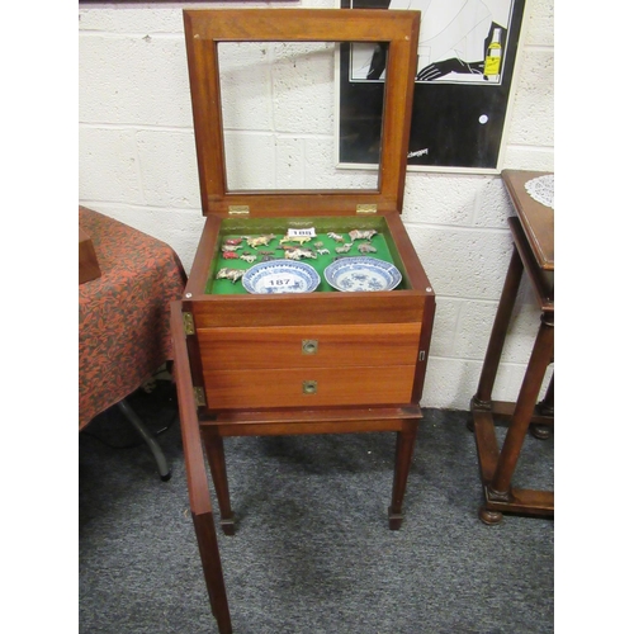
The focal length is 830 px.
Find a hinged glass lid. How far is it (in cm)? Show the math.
Location: (296, 108)
Edges: (192, 100), (410, 116)
Size in pixels = √((410 - 192)² + (116 - 100)²) = 219 px
True size ≈ 46.1 cm
Depth = focal length × true size / size in pixels = 830 × 46.1 / 219 = 174.7 cm
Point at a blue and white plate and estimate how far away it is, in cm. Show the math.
Location: (280, 278)
Edges: (242, 278), (318, 277)
Size in pixels = √((318 - 242)² + (278 - 277)²) = 76 px
True size ≈ 15.0 cm
Depth = focal length × true size / size in pixels = 830 × 15.0 / 76 = 163.8 cm
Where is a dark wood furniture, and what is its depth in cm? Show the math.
Location: (299, 329)
Edges: (223, 613), (310, 9)
Size in pixels = √((310 - 223)² + (613 - 9)²) = 610 px
True size ≈ 117.8 cm
Depth = focal length × true size / size in pixels = 830 × 117.8 / 610 = 160.3 cm
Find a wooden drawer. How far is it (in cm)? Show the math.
Location: (310, 345)
Edges: (200, 350), (419, 340)
Size in pixels = √((419 - 200)² + (350 - 340)²) = 219 px
True size ≈ 41.0 cm
Depth = focal length × true size / size in pixels = 830 × 41.0 / 219 = 155.4 cm
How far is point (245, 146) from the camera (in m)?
1.841
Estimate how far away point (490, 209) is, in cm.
189.5
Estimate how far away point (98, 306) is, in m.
1.622
